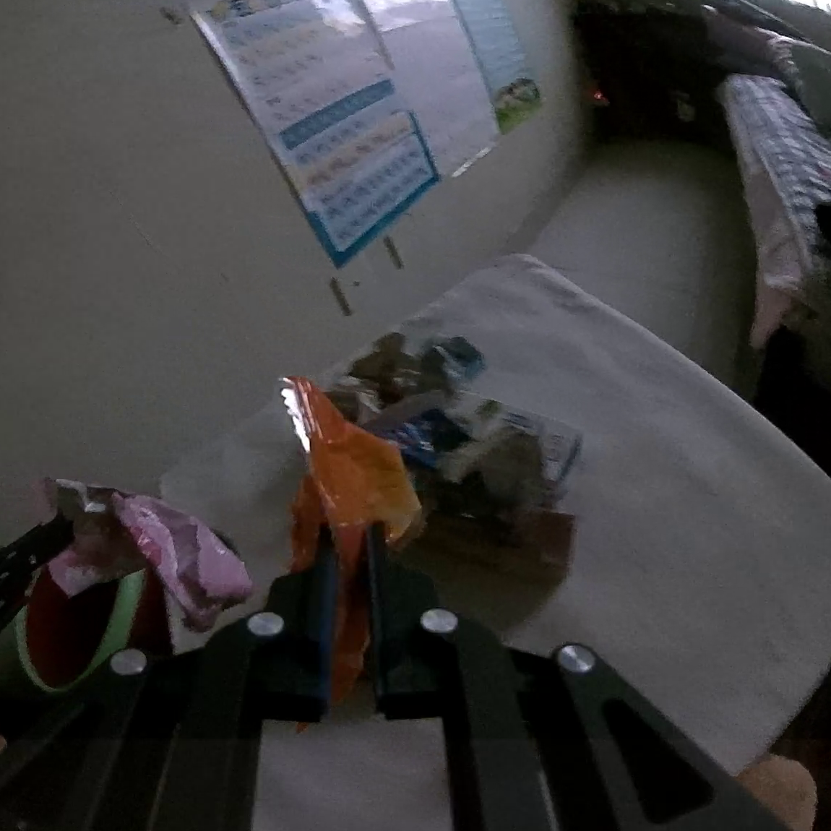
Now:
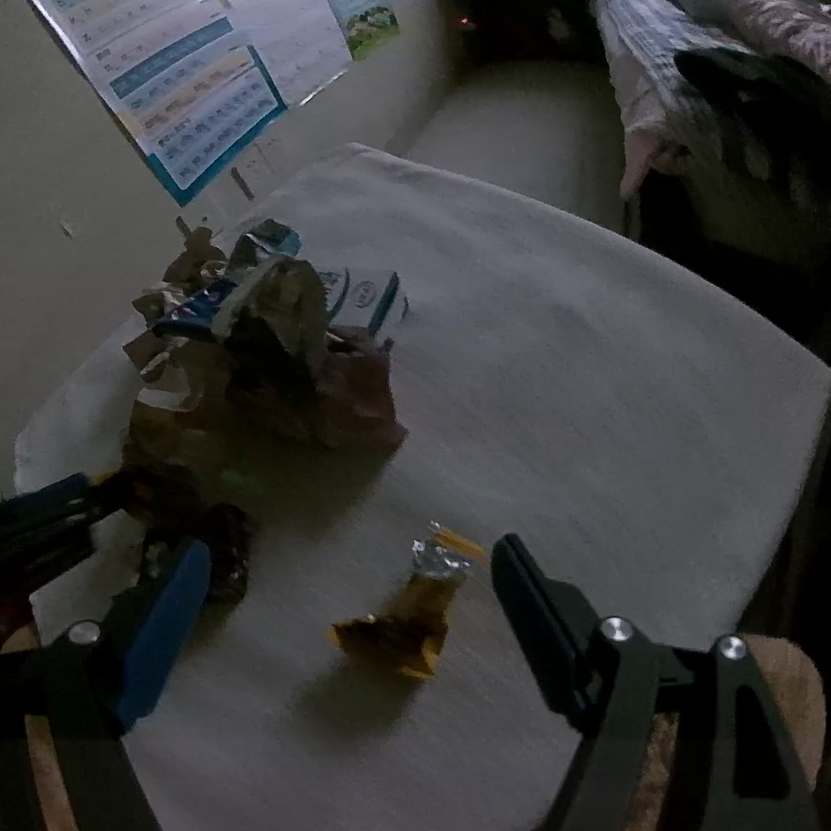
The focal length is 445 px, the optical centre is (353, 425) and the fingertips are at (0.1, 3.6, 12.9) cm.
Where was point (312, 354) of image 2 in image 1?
[519, 507]
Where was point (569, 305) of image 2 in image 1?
[702, 471]
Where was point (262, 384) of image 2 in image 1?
[464, 516]
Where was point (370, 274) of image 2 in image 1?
[558, 428]
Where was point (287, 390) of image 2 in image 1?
[492, 532]
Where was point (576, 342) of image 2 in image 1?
[700, 506]
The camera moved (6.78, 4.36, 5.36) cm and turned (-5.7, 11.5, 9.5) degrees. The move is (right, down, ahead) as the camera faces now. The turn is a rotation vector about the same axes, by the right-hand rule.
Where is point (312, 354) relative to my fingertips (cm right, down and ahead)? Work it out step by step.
Same point in image 1: (519, 507)
Lens distortion: too large to triangulate
Estimated depth: about 21.2 cm
Right of the camera = (x - centre x) * depth / focal length = (312 - 353) * 21.2 / 445 = -2.0 cm
Down from the camera = (y - centre y) * depth / focal length = (354 - 425) * 21.2 / 445 = -3.4 cm
From the fingertips = (right, down, depth) - fingertips = (-2.0, -3.4, 21.2) - (0.1, 3.6, 12.9) = (-2.1, -7.0, 8.3) cm
If I closed now, would that point be between the fingertips? no
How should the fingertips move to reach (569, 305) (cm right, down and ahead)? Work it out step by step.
Same point in image 1: (702, 471)
Lens distortion: too large to triangulate
Estimated depth: about 24.6 cm
Right of the camera: about 13.5 cm
Down from the camera: about -7.5 cm
From the fingertips = (right, down, depth) - fingertips = (13.5, -7.5, 24.6) - (0.1, 3.6, 12.9) = (13.4, -11.1, 11.7) cm
If I closed now, would that point be between the fingertips? no
